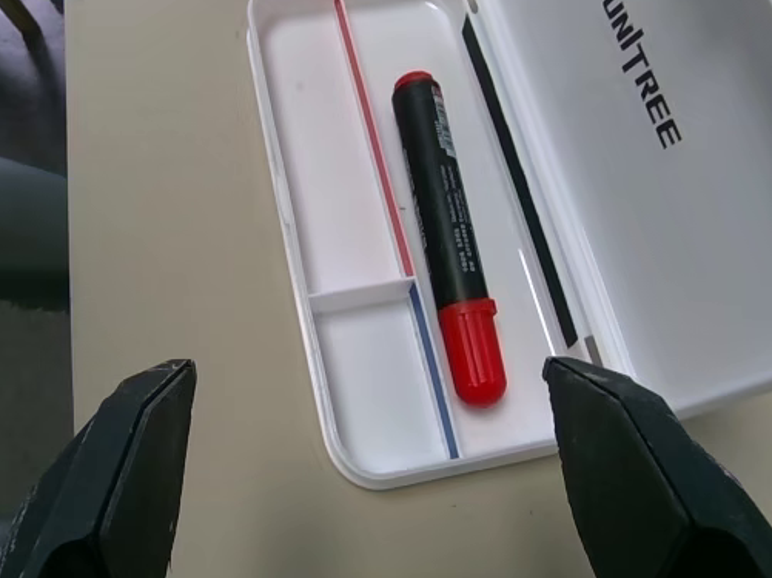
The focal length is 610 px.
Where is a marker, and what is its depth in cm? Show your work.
Pixel: (464, 307)
Opposite edges: (422, 244), (473, 233)
Size in the image = √((473 - 422)² + (244 - 233)²) = 52 px
Actual size ≈ 1.7 cm
Distance from the camera = focal length × actual size / size in the image = 610 × 1.7 / 52 = 19.9 cm
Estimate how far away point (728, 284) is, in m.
0.150
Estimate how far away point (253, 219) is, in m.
0.222
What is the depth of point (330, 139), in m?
0.230
